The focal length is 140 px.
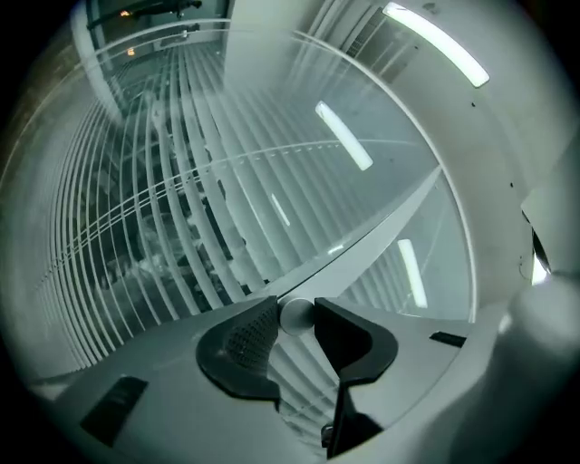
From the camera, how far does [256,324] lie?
0.075 m
